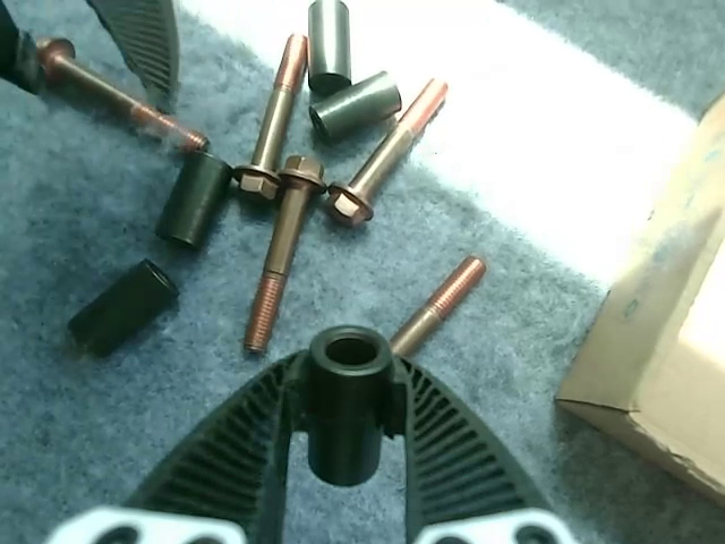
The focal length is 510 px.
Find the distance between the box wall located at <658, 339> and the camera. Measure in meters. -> Looks like 0.151 meters.
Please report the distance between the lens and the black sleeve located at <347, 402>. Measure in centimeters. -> Its depth is about 11.2 centimeters.
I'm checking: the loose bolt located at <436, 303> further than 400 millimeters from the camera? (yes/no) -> No
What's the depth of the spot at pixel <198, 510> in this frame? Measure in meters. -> Around 0.077 meters.
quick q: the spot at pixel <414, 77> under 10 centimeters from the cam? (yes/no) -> No
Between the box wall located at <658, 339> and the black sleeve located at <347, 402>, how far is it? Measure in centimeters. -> ~9.8 centimeters
